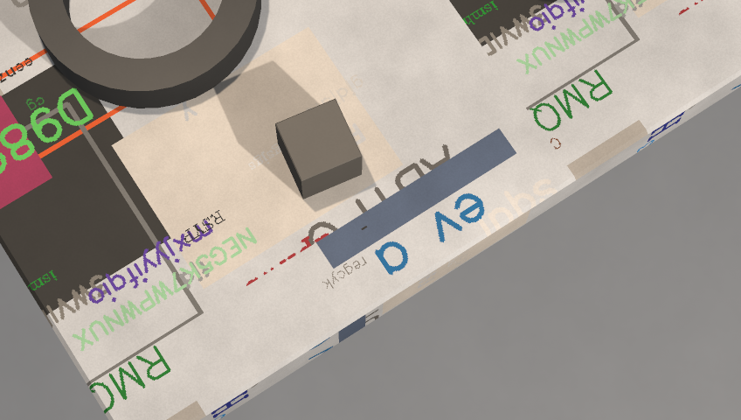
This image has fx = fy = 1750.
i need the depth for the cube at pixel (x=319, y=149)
The camera is 78.3 cm from the cube at pixel (x=319, y=149).
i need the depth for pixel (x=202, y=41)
The camera is 80.3 cm from pixel (x=202, y=41).
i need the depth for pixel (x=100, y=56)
The camera is 80.1 cm from pixel (x=100, y=56).
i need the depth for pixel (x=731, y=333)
The camera is 168.9 cm from pixel (x=731, y=333).
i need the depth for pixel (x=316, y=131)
The camera is 78.6 cm from pixel (x=316, y=131).
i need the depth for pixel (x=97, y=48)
The camera is 80.2 cm from pixel (x=97, y=48).
